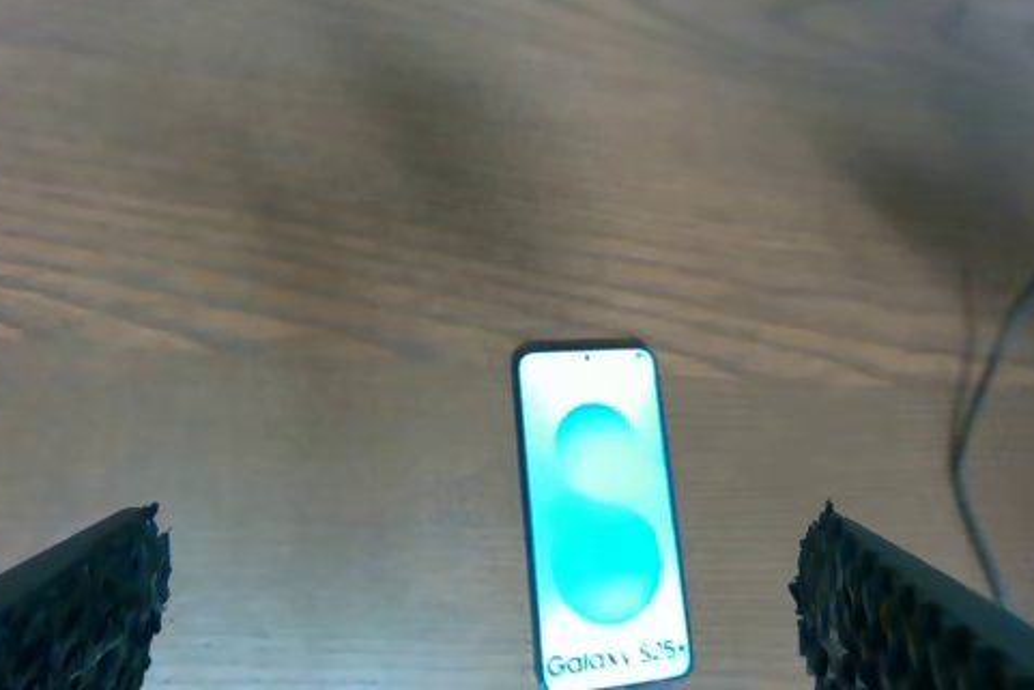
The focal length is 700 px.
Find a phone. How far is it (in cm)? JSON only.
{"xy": [605, 568], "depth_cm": 32.7}
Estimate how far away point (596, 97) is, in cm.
40.4
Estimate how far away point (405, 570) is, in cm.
31.2
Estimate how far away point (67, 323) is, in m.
0.303
